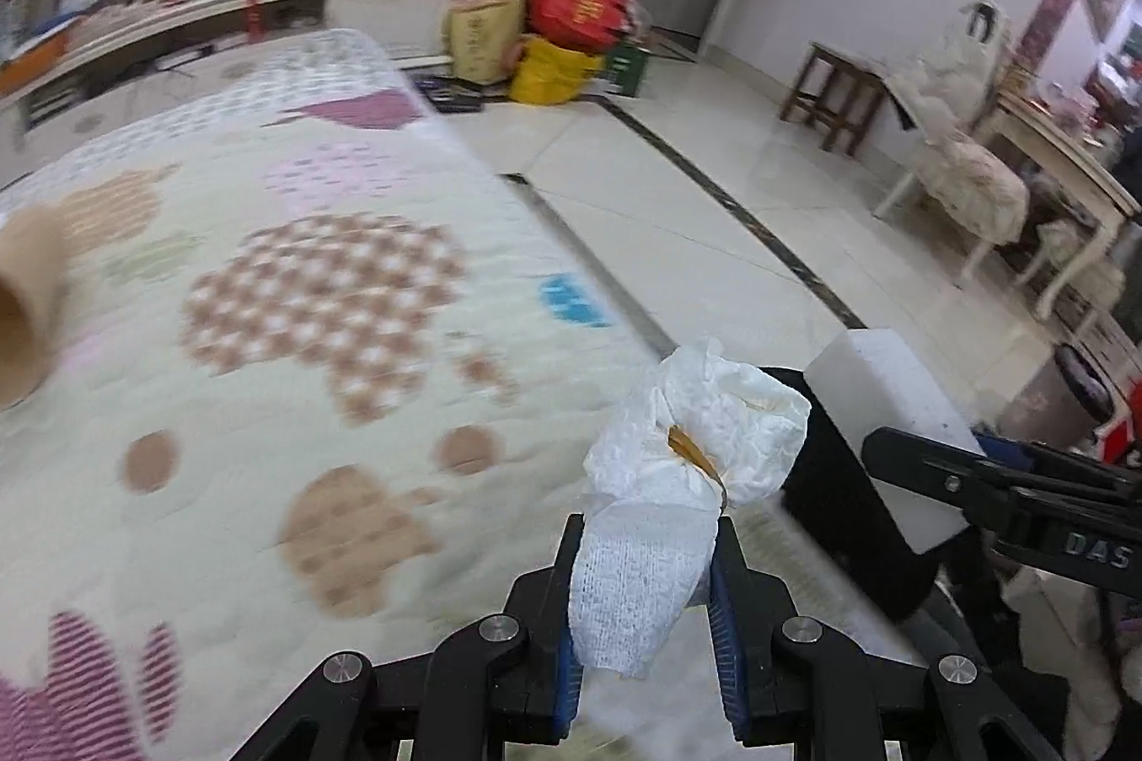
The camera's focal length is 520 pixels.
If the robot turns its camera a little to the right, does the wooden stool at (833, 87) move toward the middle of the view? yes
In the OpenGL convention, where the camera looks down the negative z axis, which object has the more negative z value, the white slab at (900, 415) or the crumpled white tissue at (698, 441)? the white slab
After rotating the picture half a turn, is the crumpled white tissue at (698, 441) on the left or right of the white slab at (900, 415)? right
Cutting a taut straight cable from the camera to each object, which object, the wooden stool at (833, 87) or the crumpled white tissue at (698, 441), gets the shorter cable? the crumpled white tissue
